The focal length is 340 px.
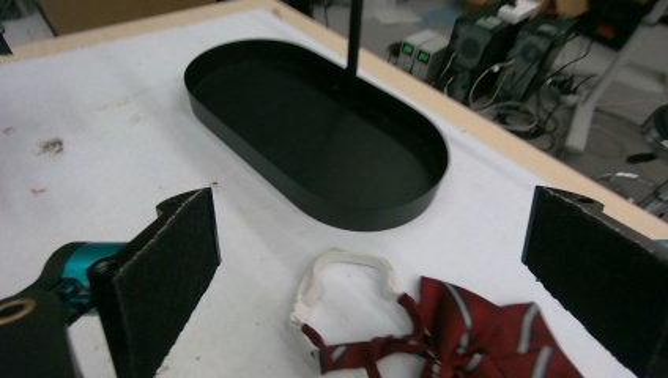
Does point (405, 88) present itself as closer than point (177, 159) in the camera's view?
No

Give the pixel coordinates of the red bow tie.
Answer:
(463, 334)

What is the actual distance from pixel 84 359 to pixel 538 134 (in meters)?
1.667

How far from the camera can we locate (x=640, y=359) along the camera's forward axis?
64 mm

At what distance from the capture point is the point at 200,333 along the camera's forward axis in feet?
0.691

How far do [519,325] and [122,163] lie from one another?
1.108 ft

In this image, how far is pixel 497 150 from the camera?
1.269 ft

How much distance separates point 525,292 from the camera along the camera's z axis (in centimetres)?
24.7

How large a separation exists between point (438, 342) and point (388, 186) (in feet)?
0.456

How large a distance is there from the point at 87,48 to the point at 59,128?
0.544 feet

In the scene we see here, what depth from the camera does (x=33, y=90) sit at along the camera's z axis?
361 mm

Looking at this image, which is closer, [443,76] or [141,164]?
[141,164]

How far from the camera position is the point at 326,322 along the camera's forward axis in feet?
0.727

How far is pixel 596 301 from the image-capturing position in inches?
2.89

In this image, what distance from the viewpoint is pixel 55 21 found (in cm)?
143.9

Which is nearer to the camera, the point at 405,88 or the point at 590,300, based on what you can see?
the point at 590,300

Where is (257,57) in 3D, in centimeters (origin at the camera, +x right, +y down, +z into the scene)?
(-9.5, -16.4, 42.7)

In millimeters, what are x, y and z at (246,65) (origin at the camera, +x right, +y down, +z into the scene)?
(-108, -153, 424)
